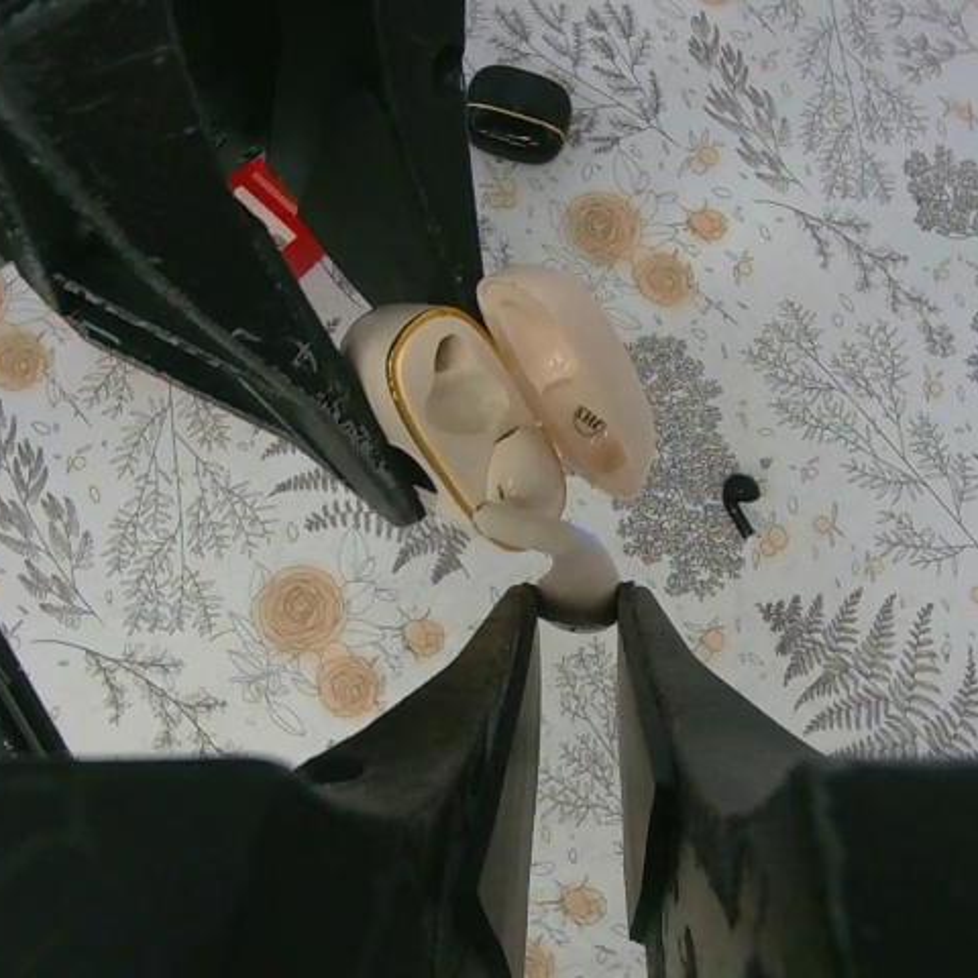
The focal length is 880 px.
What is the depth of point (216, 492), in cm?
40.5
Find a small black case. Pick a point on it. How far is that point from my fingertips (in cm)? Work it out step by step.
Where the fingertips would meet: at (578, 607), depth ≈ 14.9 cm
Small black case: at (518, 102), depth ≈ 42.8 cm
Forward = object depth - fingertip depth = 42.8 - 14.9 = 27.9 cm
Right of the fingertips ≈ -3.1 cm
Down from the fingertips ≈ -21.1 cm
Distance = √(forward² + right² + down²) = √(27.9² + (-3.1)² + (-21.1)²) = 35.1 cm
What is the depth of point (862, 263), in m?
0.46
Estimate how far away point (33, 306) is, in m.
0.41
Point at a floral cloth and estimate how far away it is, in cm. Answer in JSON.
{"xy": [950, 253], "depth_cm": 47.0}
